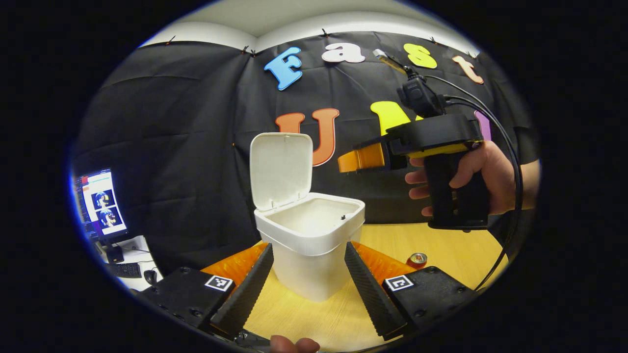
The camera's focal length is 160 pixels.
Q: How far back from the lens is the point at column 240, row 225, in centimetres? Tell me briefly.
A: 79 cm from the camera.
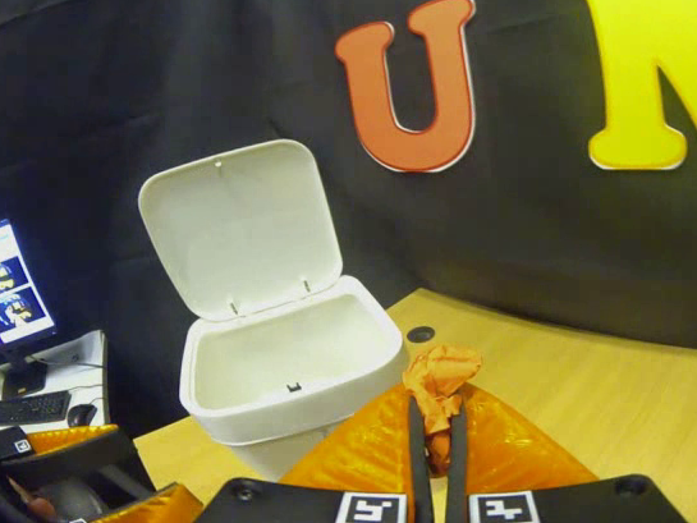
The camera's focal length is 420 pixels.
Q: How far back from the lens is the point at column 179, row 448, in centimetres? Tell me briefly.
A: 61 cm from the camera.
